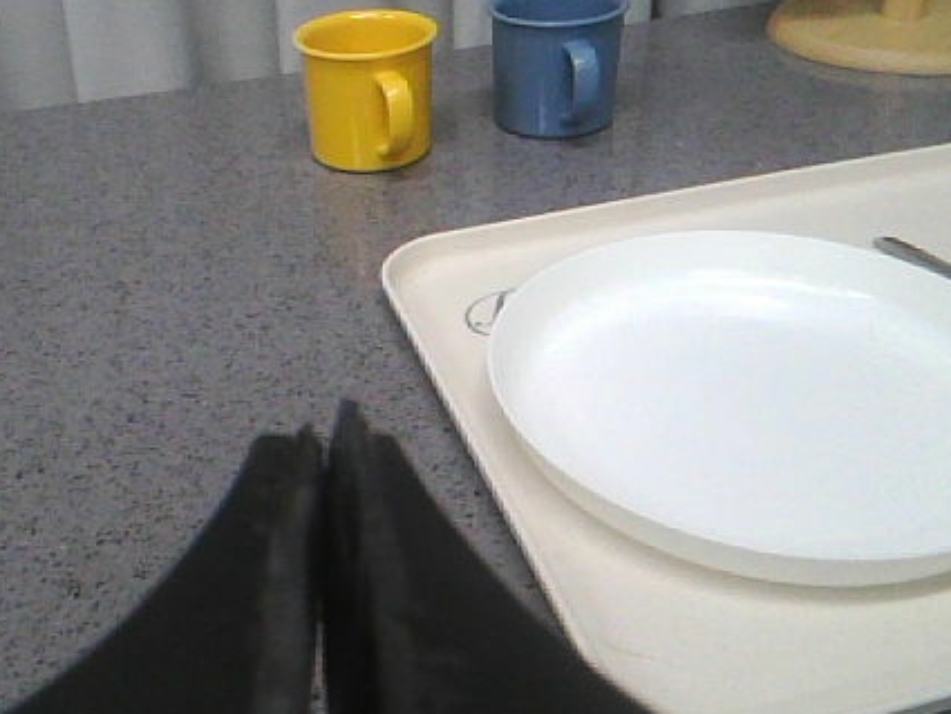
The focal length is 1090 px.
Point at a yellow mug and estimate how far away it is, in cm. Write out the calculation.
Position in the image: (365, 57)
Opposite edges: (305, 90), (430, 90)
Span in pixels = 430 - 305 = 125 px
Physical span ≈ 6.8 cm
Depth = focal length · physical span / span in pixels = 1090 · 6.8 / 125 = 59.3 cm
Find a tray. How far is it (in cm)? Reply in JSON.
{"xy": [764, 670], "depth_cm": 29.5}
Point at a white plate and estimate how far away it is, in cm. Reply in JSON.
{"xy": [784, 408], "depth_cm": 38.8}
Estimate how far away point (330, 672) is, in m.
0.106
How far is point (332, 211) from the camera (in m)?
0.559
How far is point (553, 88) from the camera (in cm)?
60.4
